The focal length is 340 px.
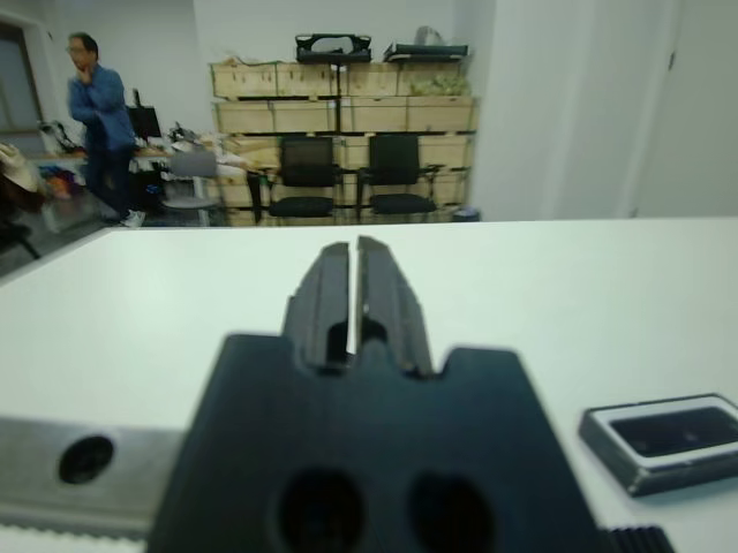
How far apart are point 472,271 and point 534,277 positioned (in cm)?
8.0

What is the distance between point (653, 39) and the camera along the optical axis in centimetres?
224.6

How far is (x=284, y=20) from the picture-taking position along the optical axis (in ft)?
9.302

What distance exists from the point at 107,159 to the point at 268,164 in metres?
1.221

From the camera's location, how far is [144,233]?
0.656 meters

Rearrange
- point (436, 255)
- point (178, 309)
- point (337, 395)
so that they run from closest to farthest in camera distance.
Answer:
point (337, 395) < point (178, 309) < point (436, 255)

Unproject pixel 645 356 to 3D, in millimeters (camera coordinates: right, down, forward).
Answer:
(265, 70, 304)

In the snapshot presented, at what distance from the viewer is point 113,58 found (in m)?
3.181

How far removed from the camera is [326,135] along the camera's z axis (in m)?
2.595

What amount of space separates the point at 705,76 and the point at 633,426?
10.373 ft

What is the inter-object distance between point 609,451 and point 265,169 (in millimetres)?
2374

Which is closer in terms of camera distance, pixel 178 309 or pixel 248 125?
pixel 178 309

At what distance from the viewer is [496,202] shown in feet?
8.987

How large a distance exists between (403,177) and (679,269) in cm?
223.4

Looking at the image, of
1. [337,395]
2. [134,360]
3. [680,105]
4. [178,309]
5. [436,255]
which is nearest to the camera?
[337,395]

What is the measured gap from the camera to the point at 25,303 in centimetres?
41.0

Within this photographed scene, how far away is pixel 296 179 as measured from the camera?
8.317 ft

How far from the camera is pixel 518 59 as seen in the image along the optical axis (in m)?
2.353

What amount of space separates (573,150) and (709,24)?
106.5 centimetres

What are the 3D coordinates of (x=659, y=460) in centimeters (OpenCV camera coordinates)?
(17.0, 10.1, 18.3)

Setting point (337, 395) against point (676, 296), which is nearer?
point (337, 395)

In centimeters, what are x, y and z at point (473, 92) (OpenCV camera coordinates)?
(93.1, -143.2, 260.5)
